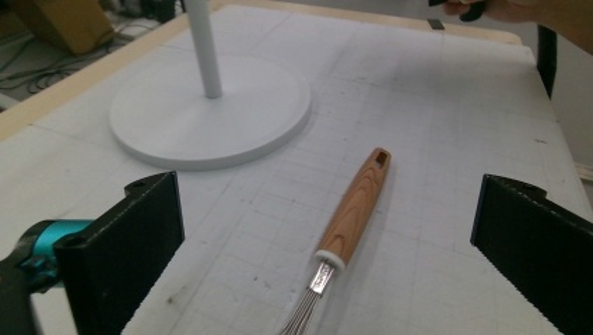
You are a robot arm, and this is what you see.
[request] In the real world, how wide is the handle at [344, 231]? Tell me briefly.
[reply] A gripper closing on the handle at [344, 231] needs an opening of about 2.3 cm.
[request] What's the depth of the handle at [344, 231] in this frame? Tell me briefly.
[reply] Relative to the camera, the handle at [344, 231] sits at a depth of 19.5 cm.
